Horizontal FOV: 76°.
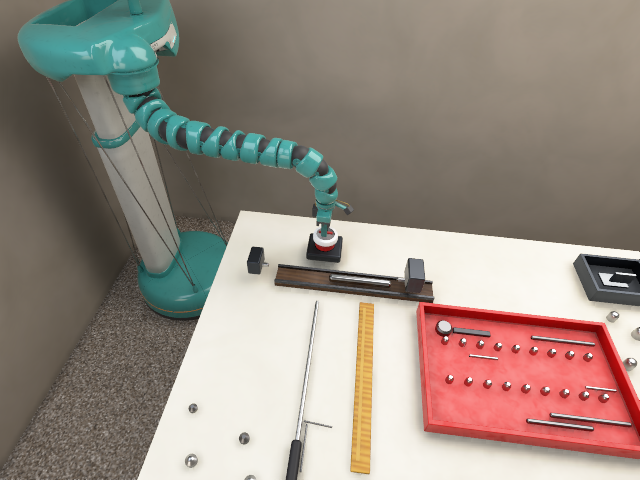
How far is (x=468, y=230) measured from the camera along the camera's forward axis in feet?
8.487

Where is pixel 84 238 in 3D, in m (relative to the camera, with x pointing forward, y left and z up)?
(2.054, 1.189, 0.008)

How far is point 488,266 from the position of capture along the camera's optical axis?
1.553 metres

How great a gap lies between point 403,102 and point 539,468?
162.4 cm

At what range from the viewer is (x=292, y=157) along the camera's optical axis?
1.254m

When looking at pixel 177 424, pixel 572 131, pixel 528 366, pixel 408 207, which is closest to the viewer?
pixel 177 424

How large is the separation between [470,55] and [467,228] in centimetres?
108.5

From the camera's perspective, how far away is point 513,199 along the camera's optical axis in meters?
2.380

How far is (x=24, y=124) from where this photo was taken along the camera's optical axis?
1.605 m

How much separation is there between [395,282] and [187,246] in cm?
134.6

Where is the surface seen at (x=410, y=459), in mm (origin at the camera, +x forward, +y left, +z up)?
(1064, -237, -574)

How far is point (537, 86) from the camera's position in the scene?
1913mm

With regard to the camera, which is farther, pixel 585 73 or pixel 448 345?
pixel 585 73

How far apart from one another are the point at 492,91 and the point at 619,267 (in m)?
0.964

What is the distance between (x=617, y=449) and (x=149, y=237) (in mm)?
1910

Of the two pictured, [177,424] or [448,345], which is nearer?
[177,424]

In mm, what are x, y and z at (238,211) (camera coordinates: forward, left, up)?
(2697, 540, 189)

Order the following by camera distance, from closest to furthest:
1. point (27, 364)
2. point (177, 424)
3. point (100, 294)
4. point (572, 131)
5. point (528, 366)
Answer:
point (177, 424) < point (528, 366) < point (27, 364) < point (572, 131) < point (100, 294)

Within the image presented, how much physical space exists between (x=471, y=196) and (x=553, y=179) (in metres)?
0.433

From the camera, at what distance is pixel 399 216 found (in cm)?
257.0

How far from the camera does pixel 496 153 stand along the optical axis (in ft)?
7.161

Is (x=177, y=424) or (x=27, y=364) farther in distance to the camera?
(x=27, y=364)

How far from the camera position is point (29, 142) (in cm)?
163.9
